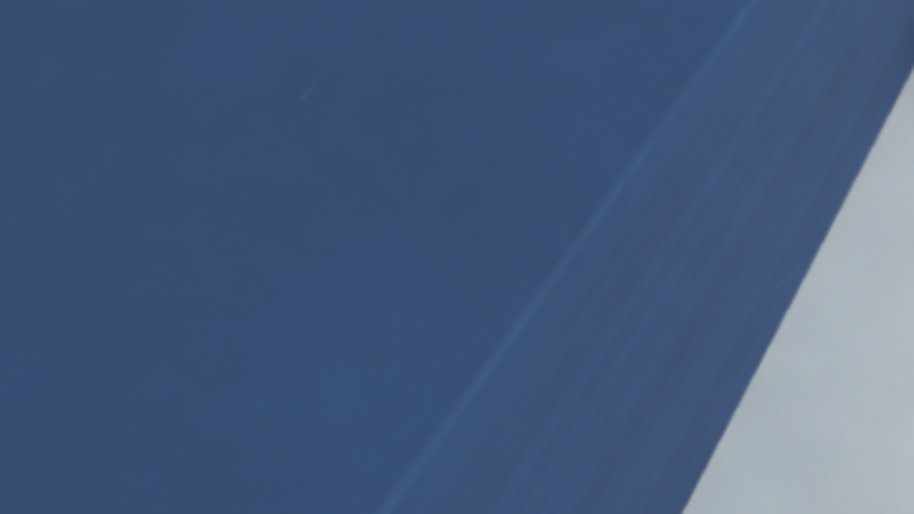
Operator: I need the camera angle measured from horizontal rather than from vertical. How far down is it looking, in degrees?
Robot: 41°
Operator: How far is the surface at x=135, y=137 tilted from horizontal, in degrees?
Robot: 0°
